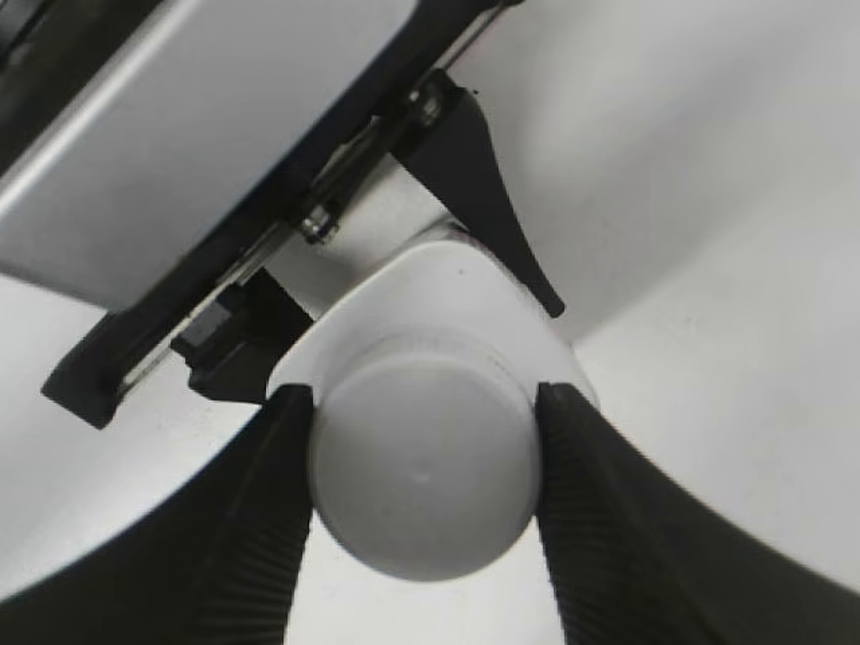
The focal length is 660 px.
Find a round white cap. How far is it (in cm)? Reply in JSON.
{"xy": [422, 464], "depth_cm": 10.2}
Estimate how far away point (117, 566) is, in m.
0.07
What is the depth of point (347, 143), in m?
0.16
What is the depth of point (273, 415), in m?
0.10
